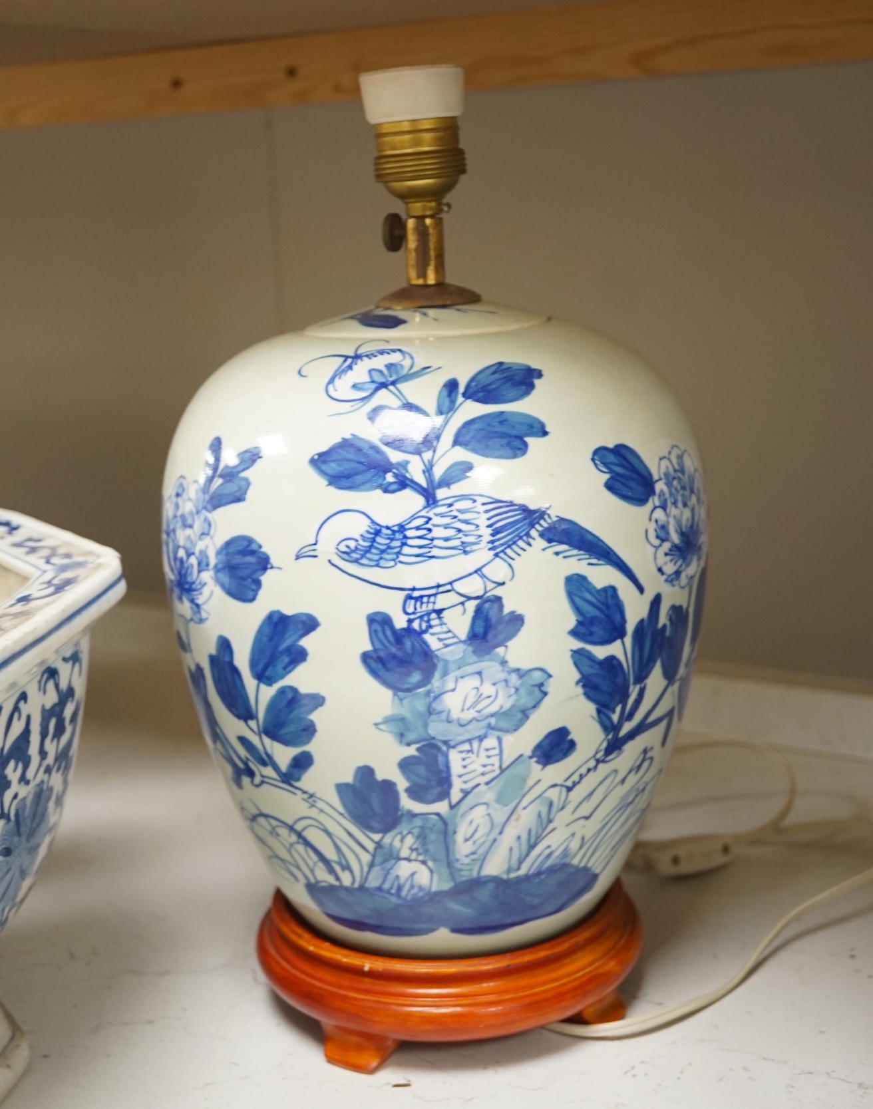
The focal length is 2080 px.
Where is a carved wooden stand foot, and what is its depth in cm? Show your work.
Position in the image: (447, 985)
Edges: (277, 992), (630, 968)
Size in pixels = sqrt((630 - 277)^2 + (992 - 968)^2) = 354 px
Physical size ≈ 14.9 cm
Depth = focal length * physical size / size in pixels = 2080 * 14.9 / 354 = 87.5 cm
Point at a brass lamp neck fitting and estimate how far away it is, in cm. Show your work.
Position in the image: (418, 172)
Edges: (409, 68), (427, 305)
Size in pixels = sqrt((427 - 409)^2 + (305 - 68)^2) = 238 px
Physical size ≈ 9.9 cm
Depth = focal length * physical size / size in pixels = 2080 * 9.9 / 238 = 86.5 cm
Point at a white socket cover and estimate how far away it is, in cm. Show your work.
Position in the image: (412, 93)
Edges: (362, 98), (463, 88)
Size in pixels = sqrt((463 - 362)^2 + (98 - 88)^2) = 101 px
Physical size ≈ 4.2 cm
Depth = focal length * physical size / size in pixels = 2080 * 4.2 / 101 = 86.5 cm
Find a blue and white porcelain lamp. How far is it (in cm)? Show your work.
Position in the image: (436, 593)
Edges: (409, 73), (456, 952)
Size in pixels = sqrt((456 - 409)^2 + (952 - 73)^2) = 880 px
Physical size ≈ 35.1 cm
Depth = focal length * physical size / size in pixels = 2080 * 35.1 / 880 = 83.0 cm
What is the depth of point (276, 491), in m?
0.815
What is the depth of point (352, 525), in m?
0.802
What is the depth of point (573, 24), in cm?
109.9
